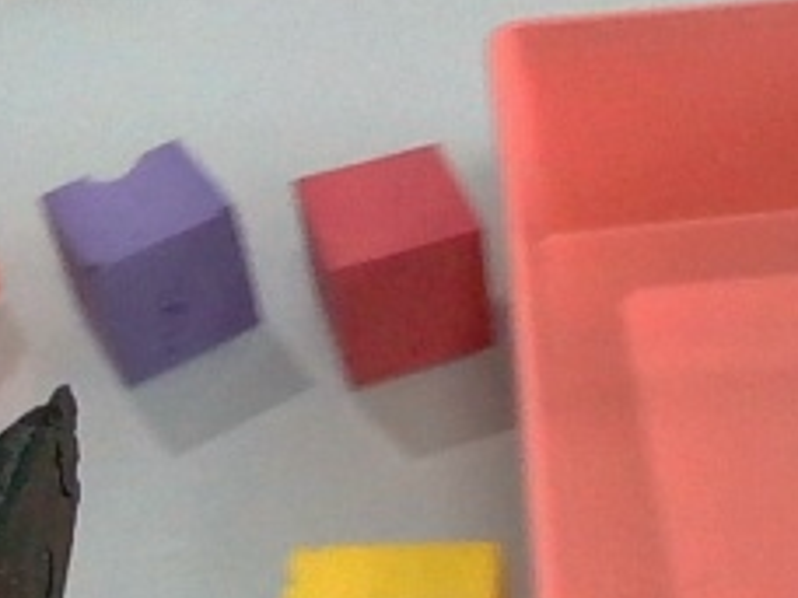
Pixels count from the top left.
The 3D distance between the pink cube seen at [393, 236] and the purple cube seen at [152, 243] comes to 9 cm.
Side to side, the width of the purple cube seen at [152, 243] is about 6 cm.
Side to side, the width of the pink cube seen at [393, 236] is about 6 cm.
